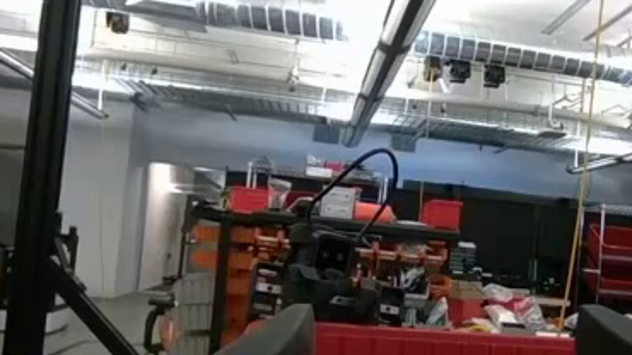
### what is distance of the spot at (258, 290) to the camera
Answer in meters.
The spot at (258, 290) sits about 0.618 m away.

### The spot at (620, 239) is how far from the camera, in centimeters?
It's roughly 449.4 cm from the lens.

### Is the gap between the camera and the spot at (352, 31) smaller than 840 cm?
Yes.

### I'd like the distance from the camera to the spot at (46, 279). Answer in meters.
About 0.730 m from the camera.

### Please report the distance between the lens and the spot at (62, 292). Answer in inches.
28.8 in from the camera.

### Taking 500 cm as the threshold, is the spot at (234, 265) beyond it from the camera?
No.

